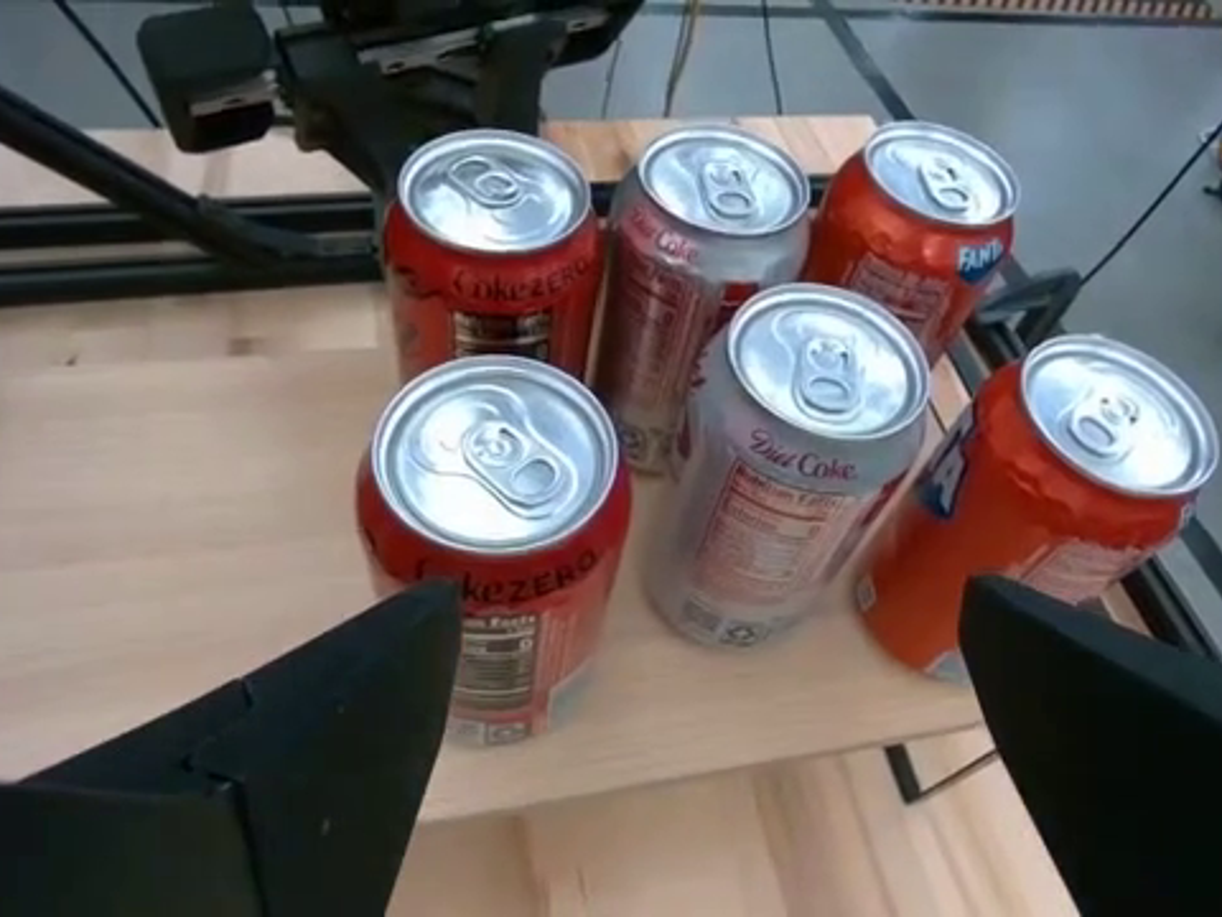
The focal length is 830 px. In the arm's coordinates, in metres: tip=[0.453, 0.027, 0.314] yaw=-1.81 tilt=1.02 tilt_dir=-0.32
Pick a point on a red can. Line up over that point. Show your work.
Red can: at (492, 497)
Where the gripper would land: (605, 877)
Offset right in the picture ≈ -0.037 m
Offset up in the picture ≈ 0.051 m
Picture right, in the arm's axes = (cos(yaw), sin(yaw)) = (cos(-1.81), sin(-1.81)) = (-0.237, -0.972)
Picture up, in the arm's axes = (-sin(yaw), cos(yaw)) = (0.972, -0.237)
Move = offset right × picture right + offset up × picture up = -0.037 × (-0.237, -0.972) + 0.051 × (0.972, -0.237) = (0.058, 0.024) m
Target = tip + move = (0.453, 0.027) + (0.058, 0.024) = (0.511, 0.051) m
Distance to move = √(0.058² + 0.024²) = 0.063 m
Lined up to begin with (within 0.02 m)? 0.063 ≥ 0.02, so no
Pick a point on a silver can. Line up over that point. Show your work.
Silver can: at (798, 436)
Where the gripper would land: (605, 877)
Offset right in the picture ≈ 0.035 m
Offset up in the picture ≈ 0.076 m
Picture right, in the arm's axes = (cos(yaw), sin(yaw)) = (cos(-1.81), sin(-1.81)) = (-0.237, -0.972)
Picture up, in the arm's axes = (-sin(yaw), cos(yaw)) = (0.972, -0.237)
Move = offset right × picture right + offset up × picture up = 0.035 × (-0.237, -0.972) + 0.076 × (0.972, -0.237) = (0.066, -0.052) m
Target = tip + move = (0.453, 0.027) + (0.066, -0.052) = (0.519, -0.025) m
Distance to move = √(0.066² + (-0.052)²) = 0.084 m
Lined up to begin with (within 0.02 m)? 0.084 ≥ 0.02, so no
